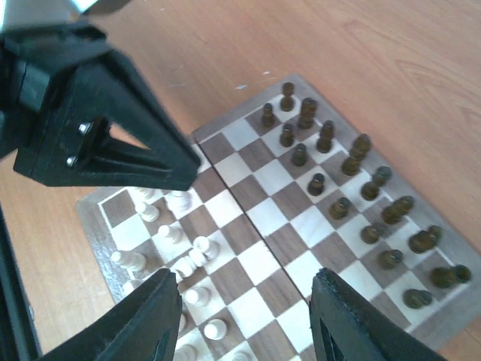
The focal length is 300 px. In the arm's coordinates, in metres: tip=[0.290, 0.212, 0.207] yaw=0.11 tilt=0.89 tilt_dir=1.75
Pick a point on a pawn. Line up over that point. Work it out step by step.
Pawn: pixel (423, 241)
Going straight down, the gripper lands at: (260, 306)
Offset right in the picture ~ 0.130 m
Offset up in the picture ~ 0.047 m
Picture right, in the arm's axes = (cos(yaw), sin(yaw)) = (cos(0.11), sin(0.11)) = (0.994, 0.110)
Picture up, in the arm's axes = (-sin(yaw), cos(yaw)) = (-0.110, 0.994)
Move = offset right * picture right + offset up * picture up = 0.130 * (0.994, 0.110) + 0.047 * (-0.110, 0.994) = (0.124, 0.061) m
Goal = tip + move = (0.290, 0.212) + (0.124, 0.061) = (0.414, 0.273) m
Distance to move = sqrt(0.124**2 + 0.061**2) = 0.138 m
Lined up before moving (within 0.02 m)? 0.138 >= 0.02, so no
